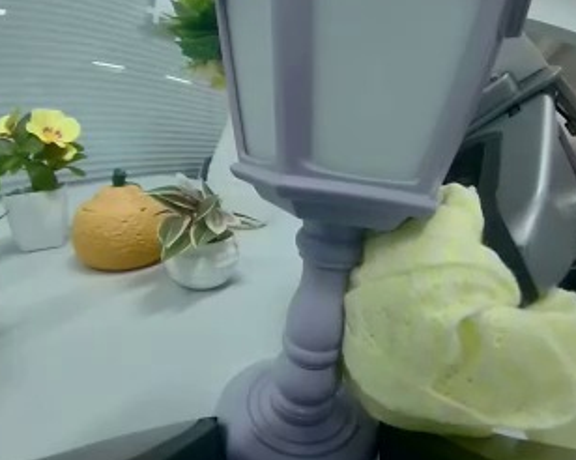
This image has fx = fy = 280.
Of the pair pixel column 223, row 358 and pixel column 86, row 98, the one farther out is pixel column 86, row 98.
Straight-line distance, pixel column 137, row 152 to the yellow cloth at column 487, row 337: 98.6 centimeters.
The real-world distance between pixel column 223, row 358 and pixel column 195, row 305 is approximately 6.2 centimeters.
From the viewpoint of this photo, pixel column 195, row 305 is 20.1 centimeters away.
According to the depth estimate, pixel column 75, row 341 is 14.6 centimeters from the camera.
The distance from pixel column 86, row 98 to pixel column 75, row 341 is 78.4 centimeters.
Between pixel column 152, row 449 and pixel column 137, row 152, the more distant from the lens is pixel column 137, row 152.
